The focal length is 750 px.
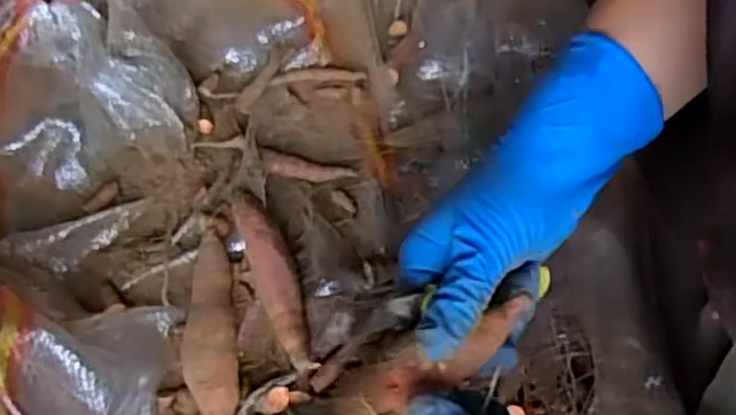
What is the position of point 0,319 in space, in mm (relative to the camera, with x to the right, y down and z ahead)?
(-191, 58, 390)

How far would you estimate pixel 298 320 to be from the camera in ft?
1.47

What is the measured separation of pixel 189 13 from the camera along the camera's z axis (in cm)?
55.4

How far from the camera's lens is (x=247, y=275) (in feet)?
1.56

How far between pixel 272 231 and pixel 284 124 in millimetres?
97

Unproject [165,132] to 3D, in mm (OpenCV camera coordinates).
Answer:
(-139, -52, 515)

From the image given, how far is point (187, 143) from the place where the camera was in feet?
1.68

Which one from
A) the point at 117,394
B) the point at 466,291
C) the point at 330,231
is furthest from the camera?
the point at 330,231

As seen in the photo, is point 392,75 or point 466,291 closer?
point 466,291

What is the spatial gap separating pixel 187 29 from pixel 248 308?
0.731 feet

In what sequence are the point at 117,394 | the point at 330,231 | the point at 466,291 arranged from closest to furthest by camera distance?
the point at 466,291 < the point at 117,394 < the point at 330,231

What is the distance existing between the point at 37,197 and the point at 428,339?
1.001 ft

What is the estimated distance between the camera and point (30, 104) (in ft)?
1.70

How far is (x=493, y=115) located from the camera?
47.9 centimetres

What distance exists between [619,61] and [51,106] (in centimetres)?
37.2

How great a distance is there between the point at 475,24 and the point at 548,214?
7.76 inches

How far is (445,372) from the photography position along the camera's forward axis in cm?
32.4

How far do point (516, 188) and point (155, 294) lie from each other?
25.5cm

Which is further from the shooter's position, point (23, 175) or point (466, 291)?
point (23, 175)

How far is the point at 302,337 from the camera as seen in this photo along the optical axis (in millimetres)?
441

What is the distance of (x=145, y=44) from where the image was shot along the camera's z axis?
1.640 feet

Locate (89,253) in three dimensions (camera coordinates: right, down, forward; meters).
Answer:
(-0.183, 0.031, 0.492)

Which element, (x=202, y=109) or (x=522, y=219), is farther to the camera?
(x=202, y=109)
